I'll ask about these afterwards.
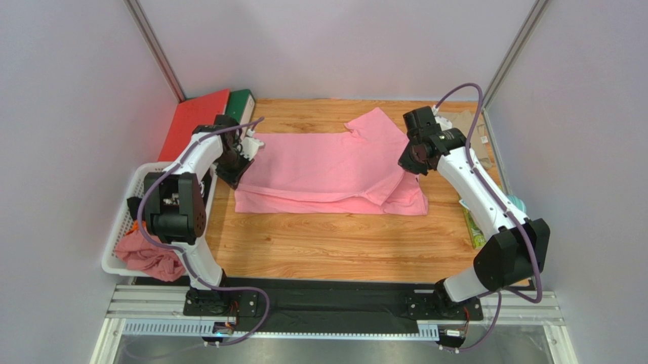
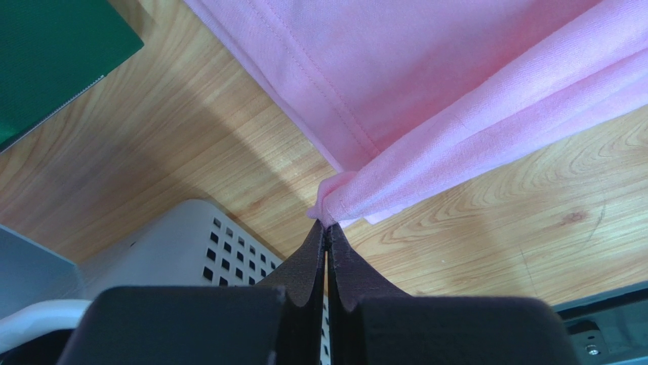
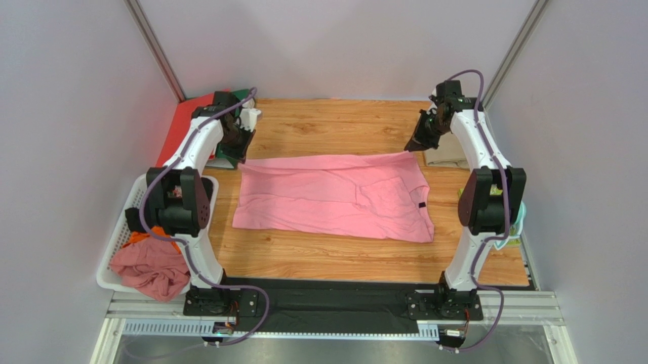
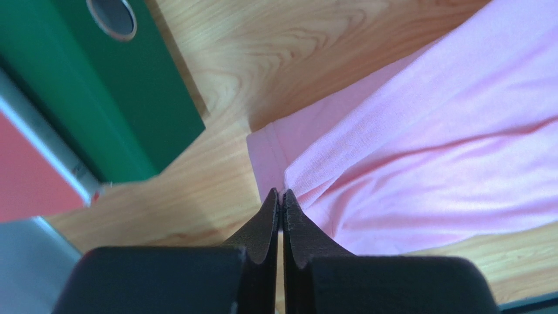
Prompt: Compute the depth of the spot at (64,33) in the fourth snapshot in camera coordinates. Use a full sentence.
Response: The range from the camera to the spot at (64,33) in the fourth snapshot is 5.0 inches.

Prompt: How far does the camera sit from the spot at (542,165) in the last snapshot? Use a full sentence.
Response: The distance from the camera to the spot at (542,165) in the last snapshot comes out to 9.8 inches.

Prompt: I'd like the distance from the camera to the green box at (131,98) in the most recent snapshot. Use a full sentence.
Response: The green box at (131,98) in the most recent snapshot has a depth from the camera of 6.1 inches.

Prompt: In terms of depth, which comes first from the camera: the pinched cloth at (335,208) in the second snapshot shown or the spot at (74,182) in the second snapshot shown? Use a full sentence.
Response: Of the two, the pinched cloth at (335,208) in the second snapshot shown and the spot at (74,182) in the second snapshot shown, the one nearest the camera is the pinched cloth at (335,208) in the second snapshot shown.

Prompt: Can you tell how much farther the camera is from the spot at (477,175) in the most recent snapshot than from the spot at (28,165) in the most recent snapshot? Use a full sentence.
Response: Seen from the camera, the spot at (477,175) in the most recent snapshot lies further off than the spot at (28,165) in the most recent snapshot by about 4.0 inches.

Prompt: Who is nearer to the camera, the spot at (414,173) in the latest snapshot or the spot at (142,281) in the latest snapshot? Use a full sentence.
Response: Checking the spot at (414,173) in the latest snapshot against the spot at (142,281) in the latest snapshot, the one with less depth is the spot at (142,281) in the latest snapshot.

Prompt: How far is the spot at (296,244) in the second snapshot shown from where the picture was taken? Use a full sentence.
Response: The spot at (296,244) in the second snapshot shown is at a depth of 9.8 inches.

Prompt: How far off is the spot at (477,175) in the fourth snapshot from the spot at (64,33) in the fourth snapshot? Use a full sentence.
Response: distance from the spot at (64,33) in the fourth snapshot to the spot at (477,175) in the fourth snapshot is roughly 12.5 inches

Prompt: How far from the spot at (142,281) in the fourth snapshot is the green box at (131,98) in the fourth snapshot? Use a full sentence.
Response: The distance separating the green box at (131,98) in the fourth snapshot and the spot at (142,281) in the fourth snapshot is roughly 5.9 inches.

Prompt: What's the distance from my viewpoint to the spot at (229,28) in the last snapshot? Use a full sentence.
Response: The depth of the spot at (229,28) in the last snapshot is 7.9 inches.

